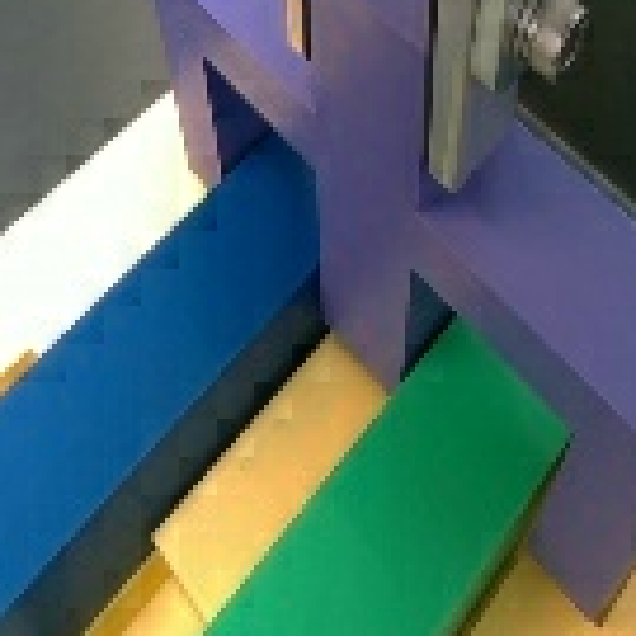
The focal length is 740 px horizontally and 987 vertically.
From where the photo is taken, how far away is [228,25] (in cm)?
17.9

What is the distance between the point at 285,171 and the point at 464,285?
0.079 metres

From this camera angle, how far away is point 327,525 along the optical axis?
0.174 meters

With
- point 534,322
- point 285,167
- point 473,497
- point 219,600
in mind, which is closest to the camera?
point 534,322

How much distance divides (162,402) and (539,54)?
11.7cm

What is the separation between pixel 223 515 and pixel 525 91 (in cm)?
21.0

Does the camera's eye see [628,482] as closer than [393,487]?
Yes

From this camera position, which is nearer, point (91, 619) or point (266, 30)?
point (266, 30)

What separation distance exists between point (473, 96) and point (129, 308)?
0.111 m

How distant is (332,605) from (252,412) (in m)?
0.060

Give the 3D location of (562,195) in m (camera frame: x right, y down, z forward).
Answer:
(0.052, -0.020, 0.153)

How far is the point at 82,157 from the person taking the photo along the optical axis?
1.082 ft

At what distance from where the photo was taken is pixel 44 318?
0.765 ft

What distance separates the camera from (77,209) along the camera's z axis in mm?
250

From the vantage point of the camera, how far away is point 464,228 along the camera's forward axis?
5.96 inches

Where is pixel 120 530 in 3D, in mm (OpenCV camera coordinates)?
(-50, 40, 192)

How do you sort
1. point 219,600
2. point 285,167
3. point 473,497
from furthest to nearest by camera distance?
point 285,167 > point 219,600 > point 473,497

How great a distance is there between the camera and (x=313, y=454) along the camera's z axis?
210 mm

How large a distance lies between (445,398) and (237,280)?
61 mm

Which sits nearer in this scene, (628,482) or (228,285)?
(628,482)

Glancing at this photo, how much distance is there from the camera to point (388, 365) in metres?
0.199

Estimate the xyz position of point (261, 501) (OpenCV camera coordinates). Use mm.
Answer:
(-15, 37, 205)

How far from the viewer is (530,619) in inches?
7.46
